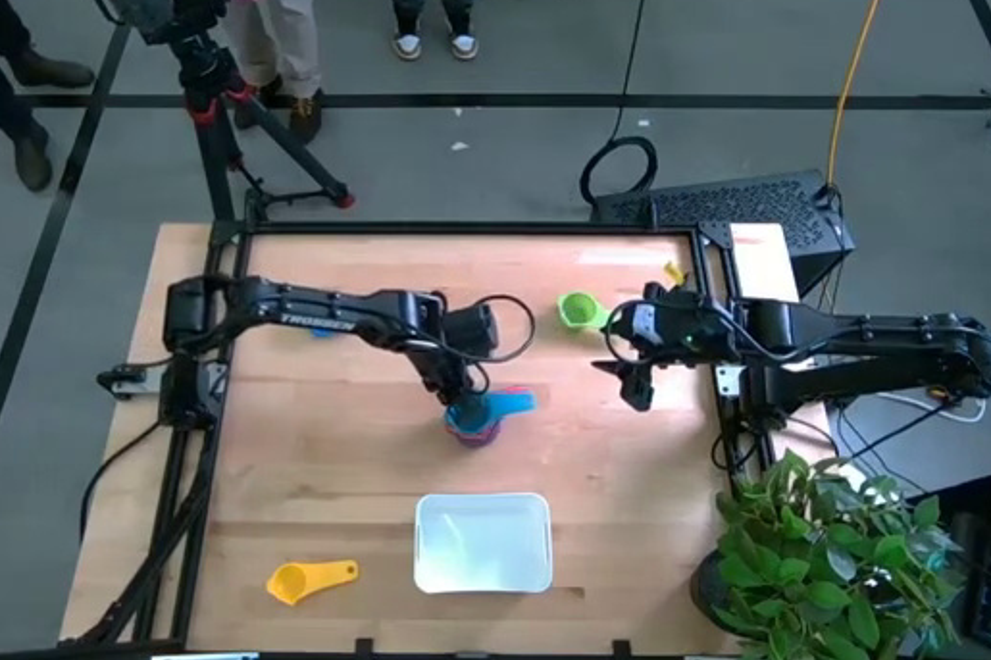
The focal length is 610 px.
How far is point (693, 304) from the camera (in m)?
0.720
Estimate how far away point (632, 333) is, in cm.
78.3
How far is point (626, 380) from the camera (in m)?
0.814
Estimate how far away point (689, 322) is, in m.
0.714
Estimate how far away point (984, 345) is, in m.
0.726
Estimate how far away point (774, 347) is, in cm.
71.0
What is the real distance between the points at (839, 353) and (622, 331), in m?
0.253
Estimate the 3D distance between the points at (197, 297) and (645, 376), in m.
0.571
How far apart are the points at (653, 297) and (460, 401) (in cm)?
30.8
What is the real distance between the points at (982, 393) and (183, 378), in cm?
101.1
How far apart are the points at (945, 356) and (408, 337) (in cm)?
62.0
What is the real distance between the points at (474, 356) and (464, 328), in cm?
9.9
